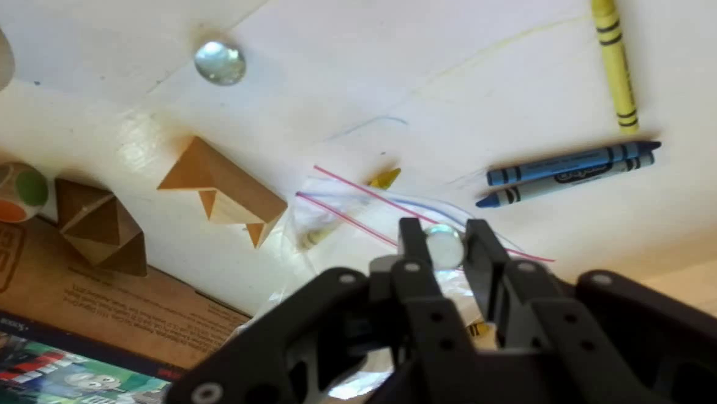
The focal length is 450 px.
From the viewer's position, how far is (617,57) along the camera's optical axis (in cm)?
17.8

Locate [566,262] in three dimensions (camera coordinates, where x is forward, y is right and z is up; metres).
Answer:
(0.316, 0.146, -0.043)

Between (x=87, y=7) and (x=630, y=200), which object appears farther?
(x=630, y=200)

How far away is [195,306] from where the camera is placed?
0.29 metres

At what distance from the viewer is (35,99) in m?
0.18

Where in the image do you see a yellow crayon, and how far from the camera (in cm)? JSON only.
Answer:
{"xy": [616, 65], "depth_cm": 18.2}

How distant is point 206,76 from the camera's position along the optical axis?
0.17m

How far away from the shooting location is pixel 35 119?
185 mm

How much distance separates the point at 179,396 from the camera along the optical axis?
0.08 metres

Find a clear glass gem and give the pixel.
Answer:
(444, 250)

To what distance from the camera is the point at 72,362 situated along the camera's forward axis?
22.5cm

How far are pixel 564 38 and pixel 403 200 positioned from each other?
0.361 feet

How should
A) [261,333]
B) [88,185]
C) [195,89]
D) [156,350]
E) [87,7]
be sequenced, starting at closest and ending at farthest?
[261,333] → [87,7] → [195,89] → [88,185] → [156,350]

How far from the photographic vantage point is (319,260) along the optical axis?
0.29 metres

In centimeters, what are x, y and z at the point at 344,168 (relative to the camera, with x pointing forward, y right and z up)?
(22.3, -0.7, 1.7)

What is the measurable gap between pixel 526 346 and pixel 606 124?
15.3 cm

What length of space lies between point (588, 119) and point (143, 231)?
0.778ft

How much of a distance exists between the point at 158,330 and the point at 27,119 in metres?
0.13

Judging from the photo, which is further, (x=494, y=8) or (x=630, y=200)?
(x=630, y=200)
